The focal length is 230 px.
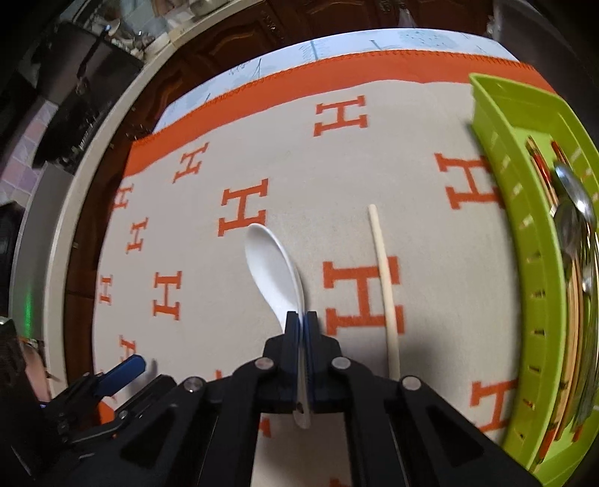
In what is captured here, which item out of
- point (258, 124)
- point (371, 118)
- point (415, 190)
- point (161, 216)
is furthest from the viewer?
point (161, 216)

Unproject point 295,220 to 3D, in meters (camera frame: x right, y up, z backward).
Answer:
(-0.003, 0.026, -0.156)

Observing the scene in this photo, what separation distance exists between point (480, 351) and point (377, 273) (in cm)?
8.1

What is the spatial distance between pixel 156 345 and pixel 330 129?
0.829ft

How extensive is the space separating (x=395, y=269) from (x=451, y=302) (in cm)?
3.9

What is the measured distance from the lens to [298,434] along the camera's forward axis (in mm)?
116

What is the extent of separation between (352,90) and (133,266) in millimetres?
309

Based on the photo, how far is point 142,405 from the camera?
0.096m

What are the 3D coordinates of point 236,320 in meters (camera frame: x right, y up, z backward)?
(-0.045, -0.044, -0.153)

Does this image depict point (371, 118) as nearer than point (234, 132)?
Yes

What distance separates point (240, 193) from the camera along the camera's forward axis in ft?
0.597

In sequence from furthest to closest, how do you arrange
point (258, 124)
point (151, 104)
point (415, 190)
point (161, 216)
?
1. point (151, 104)
2. point (161, 216)
3. point (258, 124)
4. point (415, 190)

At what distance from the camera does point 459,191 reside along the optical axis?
0.118m

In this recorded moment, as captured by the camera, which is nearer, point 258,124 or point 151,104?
point 258,124

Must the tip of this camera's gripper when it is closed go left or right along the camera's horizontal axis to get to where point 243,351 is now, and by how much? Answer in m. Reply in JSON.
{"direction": "left", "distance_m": 0.040}

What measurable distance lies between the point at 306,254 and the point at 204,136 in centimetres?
20.9

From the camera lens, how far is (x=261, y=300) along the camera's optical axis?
0.150 metres

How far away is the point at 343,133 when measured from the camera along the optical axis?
0.160 meters

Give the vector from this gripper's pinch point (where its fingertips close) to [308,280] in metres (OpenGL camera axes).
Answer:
(0.004, 0.022, -0.012)

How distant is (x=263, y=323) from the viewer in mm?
145

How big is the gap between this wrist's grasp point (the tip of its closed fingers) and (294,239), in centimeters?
5.4

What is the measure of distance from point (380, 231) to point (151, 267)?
223 millimetres

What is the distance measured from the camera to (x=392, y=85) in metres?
0.157

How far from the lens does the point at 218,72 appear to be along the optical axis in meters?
0.590

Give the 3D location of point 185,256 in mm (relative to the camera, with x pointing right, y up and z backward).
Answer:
(-103, 1, -189)

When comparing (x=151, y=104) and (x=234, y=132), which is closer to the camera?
(x=234, y=132)

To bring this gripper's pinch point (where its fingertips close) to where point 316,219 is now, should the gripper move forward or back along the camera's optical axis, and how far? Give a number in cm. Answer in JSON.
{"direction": "forward", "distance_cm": 2.1}
